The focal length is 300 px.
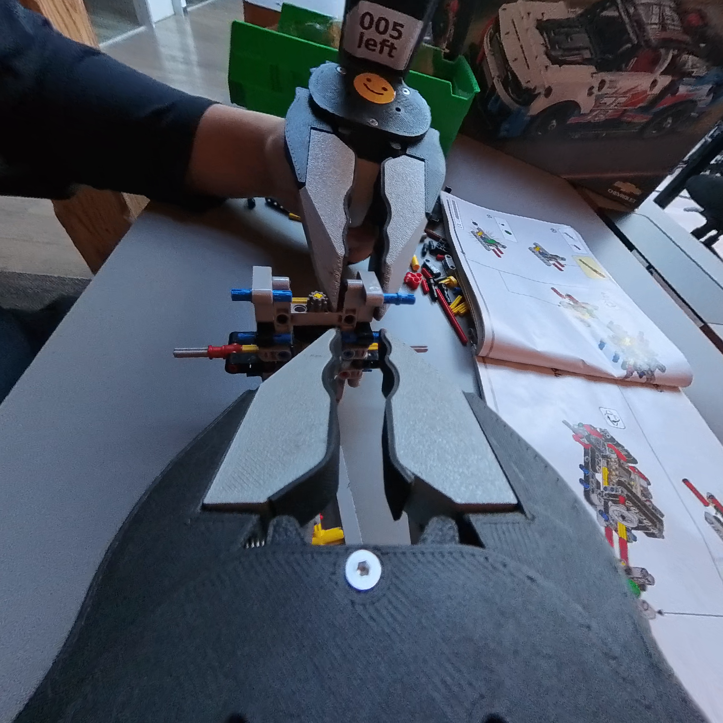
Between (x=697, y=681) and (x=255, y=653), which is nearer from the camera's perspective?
(x=255, y=653)

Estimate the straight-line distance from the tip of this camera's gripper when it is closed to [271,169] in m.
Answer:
0.192

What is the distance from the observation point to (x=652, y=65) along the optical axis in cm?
41.5

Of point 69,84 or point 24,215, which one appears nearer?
point 69,84

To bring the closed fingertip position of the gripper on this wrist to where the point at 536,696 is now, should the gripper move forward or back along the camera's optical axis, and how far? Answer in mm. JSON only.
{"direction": "back", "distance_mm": 115}

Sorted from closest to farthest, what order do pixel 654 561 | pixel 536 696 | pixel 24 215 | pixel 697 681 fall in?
pixel 536 696
pixel 697 681
pixel 654 561
pixel 24 215

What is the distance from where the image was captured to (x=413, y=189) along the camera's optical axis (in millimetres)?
168

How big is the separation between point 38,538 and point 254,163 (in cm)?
28.3

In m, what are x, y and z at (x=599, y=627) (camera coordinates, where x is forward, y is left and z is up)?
(0.047, -0.037, -0.041)

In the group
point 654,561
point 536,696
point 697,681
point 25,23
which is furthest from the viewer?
point 25,23

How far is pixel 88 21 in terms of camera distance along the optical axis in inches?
25.43

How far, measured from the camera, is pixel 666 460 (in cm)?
21.6

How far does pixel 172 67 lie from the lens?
7.863 feet

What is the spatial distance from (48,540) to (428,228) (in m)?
0.386

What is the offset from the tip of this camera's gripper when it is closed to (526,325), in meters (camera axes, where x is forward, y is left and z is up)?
(0.105, -0.141, 0.017)

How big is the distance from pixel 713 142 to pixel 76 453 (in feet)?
9.024

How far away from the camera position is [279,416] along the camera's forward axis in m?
0.085

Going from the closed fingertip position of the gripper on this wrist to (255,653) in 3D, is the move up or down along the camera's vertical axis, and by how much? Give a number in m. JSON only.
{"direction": "down", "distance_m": 0.054}

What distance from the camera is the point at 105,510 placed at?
14.3cm

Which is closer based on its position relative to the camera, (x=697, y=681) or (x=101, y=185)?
(x=697, y=681)

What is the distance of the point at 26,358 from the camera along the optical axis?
9.73 inches

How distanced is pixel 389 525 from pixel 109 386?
0.586ft

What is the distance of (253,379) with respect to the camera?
0.199 m

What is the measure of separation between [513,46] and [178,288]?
0.621 meters

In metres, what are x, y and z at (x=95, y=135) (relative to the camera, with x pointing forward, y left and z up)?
(0.251, 0.220, 0.187)

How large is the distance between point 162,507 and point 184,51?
4116mm

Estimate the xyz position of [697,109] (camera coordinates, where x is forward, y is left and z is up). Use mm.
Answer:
(418, -463, 347)
